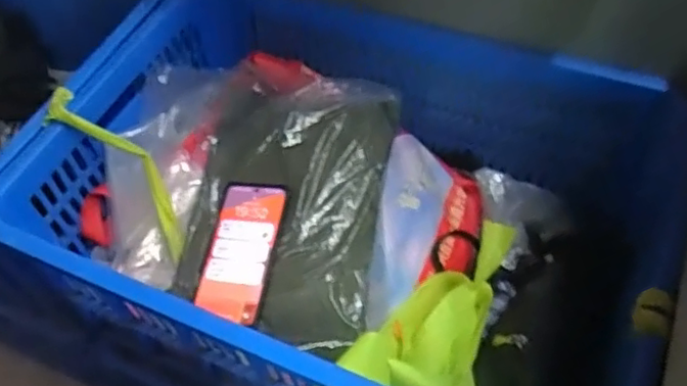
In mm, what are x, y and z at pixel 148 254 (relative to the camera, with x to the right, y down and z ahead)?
(-227, 72, 764)

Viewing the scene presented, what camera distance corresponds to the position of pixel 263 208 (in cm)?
71.7

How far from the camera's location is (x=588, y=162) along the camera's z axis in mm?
765

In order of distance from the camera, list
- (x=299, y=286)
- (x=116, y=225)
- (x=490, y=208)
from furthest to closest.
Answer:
1. (x=490, y=208)
2. (x=116, y=225)
3. (x=299, y=286)

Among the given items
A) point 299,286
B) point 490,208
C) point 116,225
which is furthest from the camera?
point 490,208

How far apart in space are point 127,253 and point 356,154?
0.288 meters

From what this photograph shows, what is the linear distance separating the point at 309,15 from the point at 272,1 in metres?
0.046

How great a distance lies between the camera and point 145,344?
73.8 cm

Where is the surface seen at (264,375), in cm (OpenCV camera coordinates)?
(-7.5, 17.2, 61.6)

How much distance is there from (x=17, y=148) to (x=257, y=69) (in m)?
0.295

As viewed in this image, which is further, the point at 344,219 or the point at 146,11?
the point at 146,11

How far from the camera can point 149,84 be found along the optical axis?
769 mm

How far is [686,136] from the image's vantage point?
0.597m

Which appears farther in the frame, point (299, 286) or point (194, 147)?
point (194, 147)

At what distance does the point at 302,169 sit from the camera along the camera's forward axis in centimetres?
72.9

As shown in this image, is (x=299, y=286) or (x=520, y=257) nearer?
(x=299, y=286)

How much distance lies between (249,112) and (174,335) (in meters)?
0.274

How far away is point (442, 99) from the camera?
0.788 meters

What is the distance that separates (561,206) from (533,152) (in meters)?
0.076

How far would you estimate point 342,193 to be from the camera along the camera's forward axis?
0.711 meters

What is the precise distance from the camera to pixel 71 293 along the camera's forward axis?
2.259 ft

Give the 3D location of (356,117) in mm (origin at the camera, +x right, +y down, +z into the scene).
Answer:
(14, -85, 738)

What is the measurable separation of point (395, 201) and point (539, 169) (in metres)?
0.190
